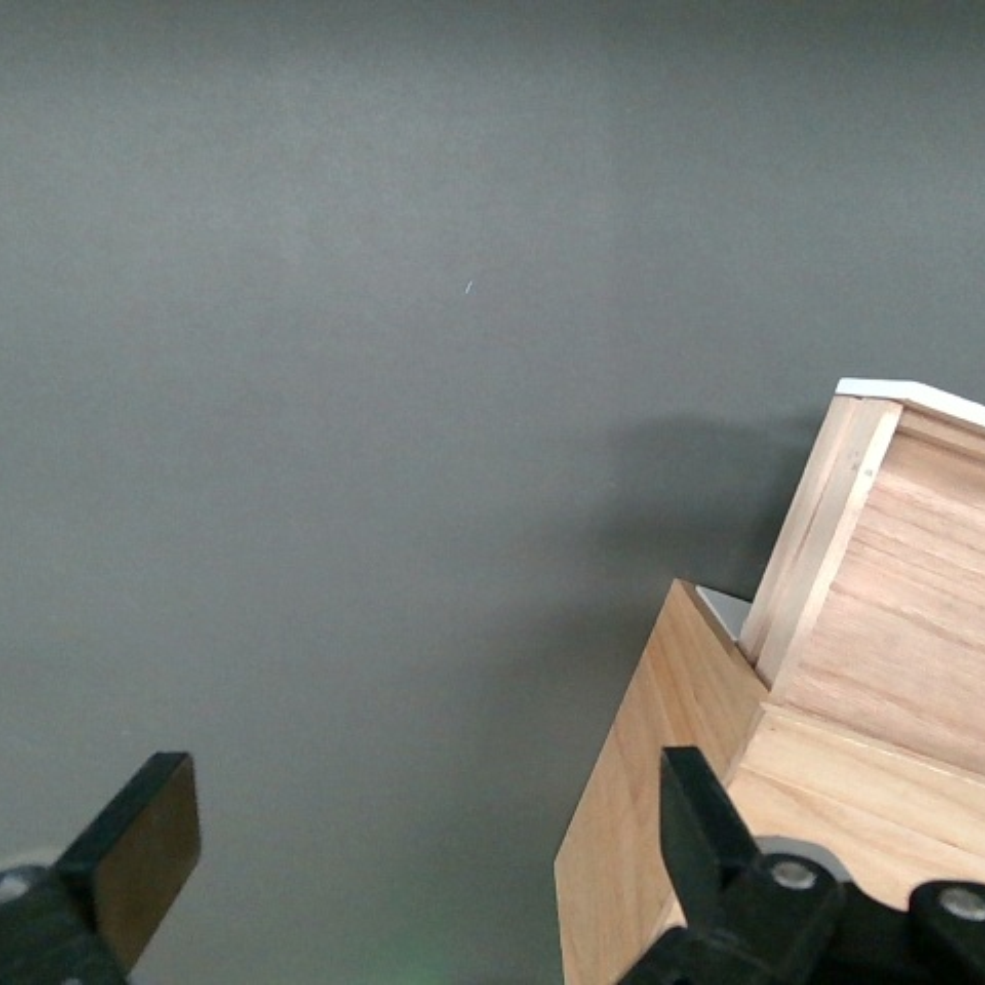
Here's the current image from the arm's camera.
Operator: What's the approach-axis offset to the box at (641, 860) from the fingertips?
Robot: About 28.8 centimeters, forward only.
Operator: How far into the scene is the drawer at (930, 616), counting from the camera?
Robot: The camera is 45.6 centimeters from the drawer at (930, 616).
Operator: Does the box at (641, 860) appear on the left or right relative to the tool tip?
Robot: Right, no doubt.
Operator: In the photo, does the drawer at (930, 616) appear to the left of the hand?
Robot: No.
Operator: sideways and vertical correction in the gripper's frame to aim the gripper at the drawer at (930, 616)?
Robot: Aligning the claw with the drawer at (930, 616) in the gripper's frame takes 26.8 centimeters to the right and 3.0 centimeters down.
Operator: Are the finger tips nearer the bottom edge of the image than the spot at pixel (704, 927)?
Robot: No.
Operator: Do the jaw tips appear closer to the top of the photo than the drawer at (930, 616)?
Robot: No.
